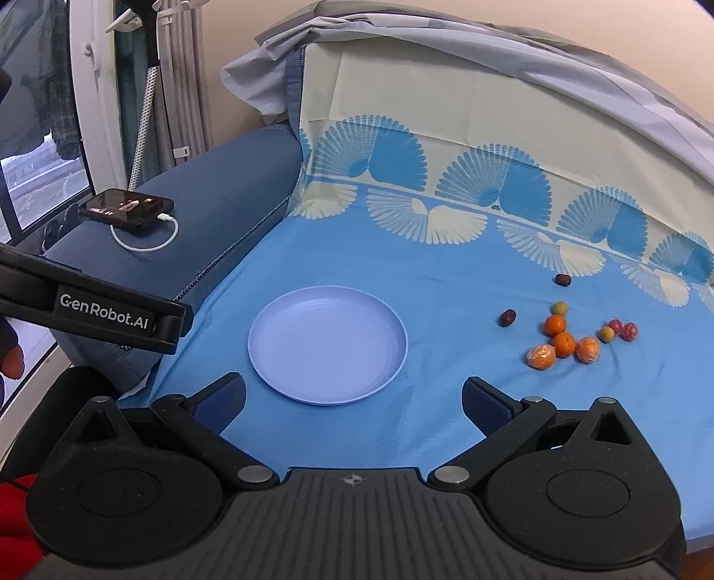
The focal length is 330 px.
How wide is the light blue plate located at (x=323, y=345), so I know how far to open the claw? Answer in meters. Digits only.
0.20
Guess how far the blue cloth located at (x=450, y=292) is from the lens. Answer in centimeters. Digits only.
53
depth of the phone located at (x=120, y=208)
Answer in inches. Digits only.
15
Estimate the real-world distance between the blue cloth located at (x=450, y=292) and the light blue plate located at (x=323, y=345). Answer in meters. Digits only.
0.23
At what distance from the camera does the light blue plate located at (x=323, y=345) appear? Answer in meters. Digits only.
0.43
